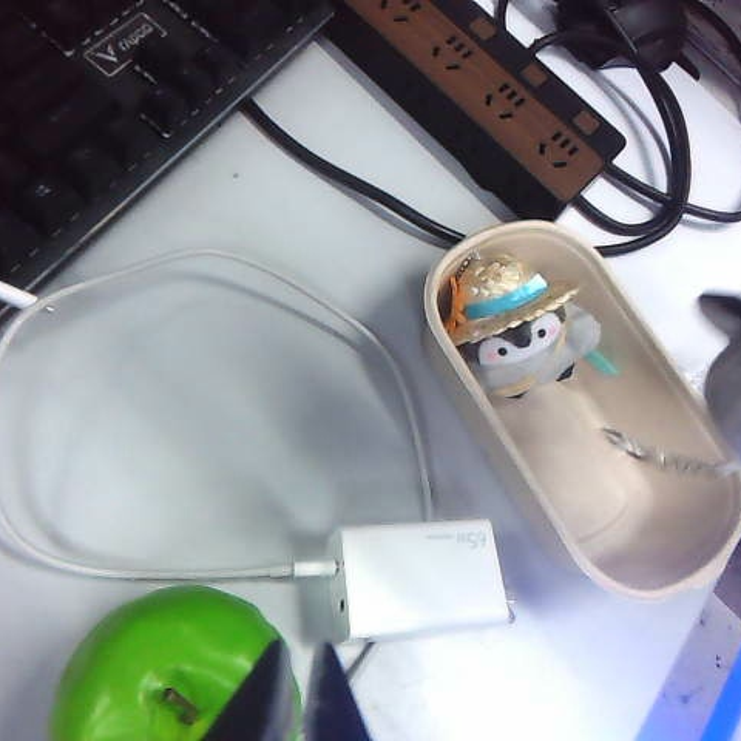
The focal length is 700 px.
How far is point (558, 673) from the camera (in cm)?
32.3
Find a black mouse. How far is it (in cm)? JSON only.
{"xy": [653, 23], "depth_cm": 49.6}
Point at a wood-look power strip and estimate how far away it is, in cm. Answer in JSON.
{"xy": [527, 138], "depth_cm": 40.3}
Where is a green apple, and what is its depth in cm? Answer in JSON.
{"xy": [165, 659], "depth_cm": 21.1}
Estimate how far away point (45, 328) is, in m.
0.306
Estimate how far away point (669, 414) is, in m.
0.362
